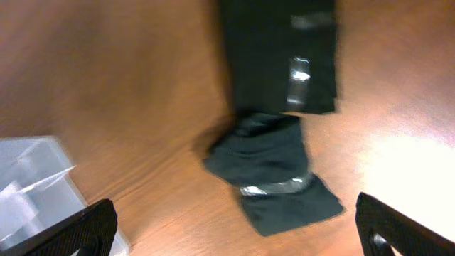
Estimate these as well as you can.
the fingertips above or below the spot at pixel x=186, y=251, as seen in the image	above
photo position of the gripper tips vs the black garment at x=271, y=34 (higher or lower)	lower
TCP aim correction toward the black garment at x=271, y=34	48 mm to the right / 59 mm up
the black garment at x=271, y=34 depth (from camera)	248 mm
